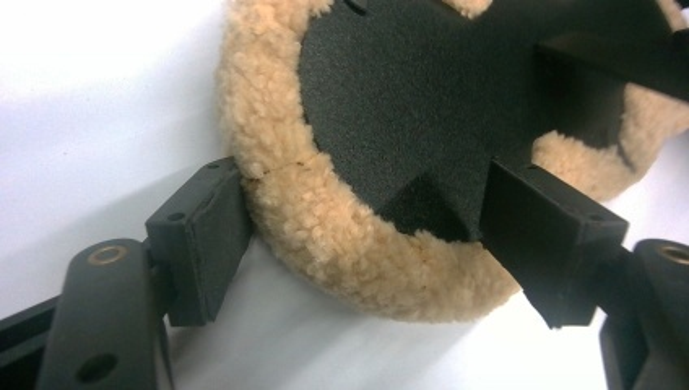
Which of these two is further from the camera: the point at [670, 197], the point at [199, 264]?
The point at [670, 197].

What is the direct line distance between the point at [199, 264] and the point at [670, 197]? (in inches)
Roughly 11.1 inches.

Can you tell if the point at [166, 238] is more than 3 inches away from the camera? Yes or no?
No.

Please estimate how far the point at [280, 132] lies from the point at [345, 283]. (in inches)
Roughly 1.6 inches.

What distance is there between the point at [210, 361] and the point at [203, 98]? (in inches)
Roughly 3.0 inches.

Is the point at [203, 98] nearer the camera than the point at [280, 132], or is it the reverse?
The point at [280, 132].

